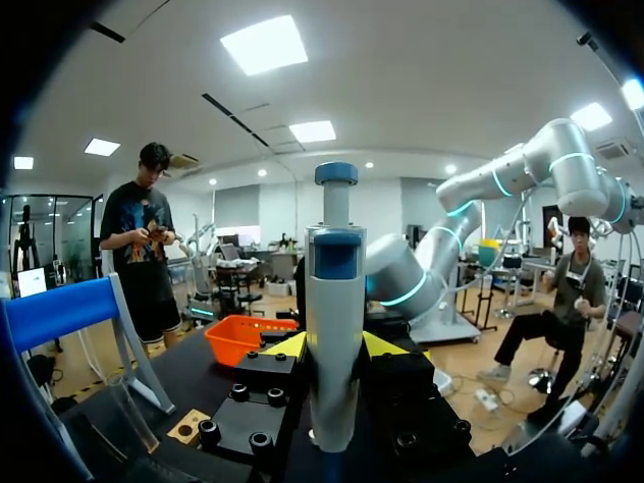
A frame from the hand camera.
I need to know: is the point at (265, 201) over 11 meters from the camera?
Nope.
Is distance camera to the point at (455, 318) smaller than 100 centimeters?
Nope.
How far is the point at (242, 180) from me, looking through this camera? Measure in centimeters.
Roughly 512.3 centimeters.
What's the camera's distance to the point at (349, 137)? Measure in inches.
It's about 125.4 inches away.
